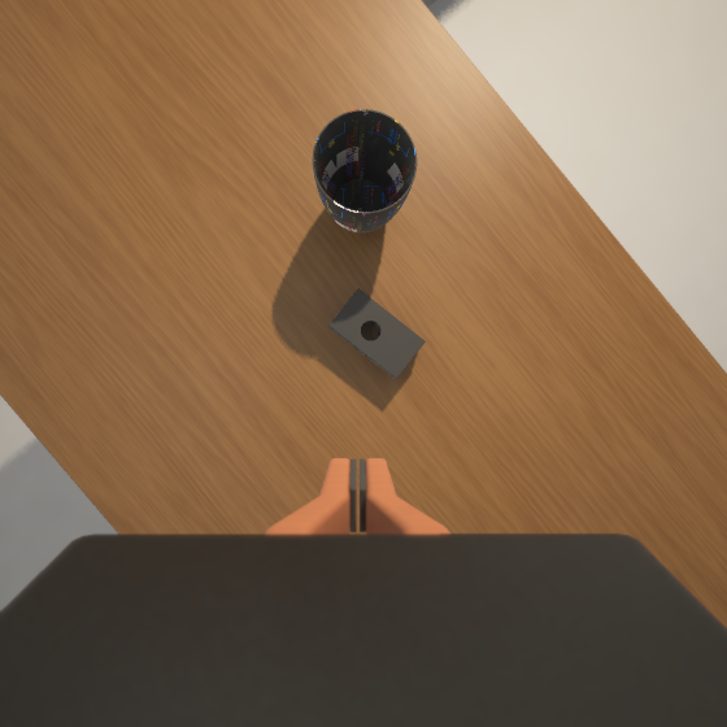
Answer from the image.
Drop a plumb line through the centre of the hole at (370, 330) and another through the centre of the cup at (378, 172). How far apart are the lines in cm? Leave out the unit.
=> 14.6
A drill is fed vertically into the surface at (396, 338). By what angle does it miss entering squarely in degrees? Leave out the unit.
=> 0
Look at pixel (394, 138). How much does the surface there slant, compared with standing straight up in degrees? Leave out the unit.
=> 2
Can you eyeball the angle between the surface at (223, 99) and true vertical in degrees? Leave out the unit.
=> 90
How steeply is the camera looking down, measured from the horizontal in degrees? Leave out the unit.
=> 87
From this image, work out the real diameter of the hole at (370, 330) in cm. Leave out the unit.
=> 2.2
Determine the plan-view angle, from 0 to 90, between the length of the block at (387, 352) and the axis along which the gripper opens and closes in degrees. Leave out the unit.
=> 38
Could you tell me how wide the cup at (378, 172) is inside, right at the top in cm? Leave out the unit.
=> 9.2
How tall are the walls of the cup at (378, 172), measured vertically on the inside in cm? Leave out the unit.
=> 10.5
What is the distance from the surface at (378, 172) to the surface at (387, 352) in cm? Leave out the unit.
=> 20.0
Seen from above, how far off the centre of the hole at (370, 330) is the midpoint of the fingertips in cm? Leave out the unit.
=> 8.6
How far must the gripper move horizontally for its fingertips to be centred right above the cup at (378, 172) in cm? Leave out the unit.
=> 23.0
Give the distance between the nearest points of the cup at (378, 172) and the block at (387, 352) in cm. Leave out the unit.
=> 5.9
